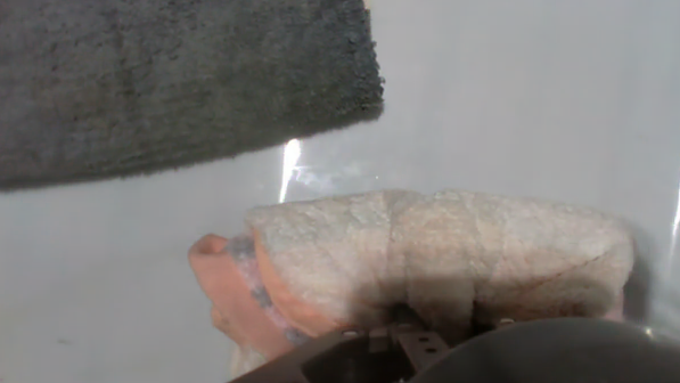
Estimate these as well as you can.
Depth comparison between pixel (278,86) and pixel (460,335): which is farther? Answer in a sentence.
Answer: Of pixel (278,86) and pixel (460,335), the one with the larger depth is pixel (278,86).
Looking at this photo, what's the depth of pixel (625,71)? Answer in a sentence.
Answer: The depth of pixel (625,71) is 24.5 centimetres.
distance camera pixel (381,99)
Answer in a sentence.
Answer: From the viewpoint of this photo, pixel (381,99) is 22.7 centimetres away.
depth check: pixel (138,373) vs pixel (224,259), which is farther
Answer in a sentence.
Answer: Of pixel (138,373) and pixel (224,259), the one with the larger depth is pixel (138,373).
Distance from pixel (170,152) to pixel (224,259)? Answer in a sentence.
Answer: In the real scene, pixel (224,259) and pixel (170,152) are separated by 7.9 centimetres, point to point.
Camera distance of pixel (170,152)? Answer in a sentence.
Answer: The camera sees pixel (170,152) at a depth of 22.6 centimetres.
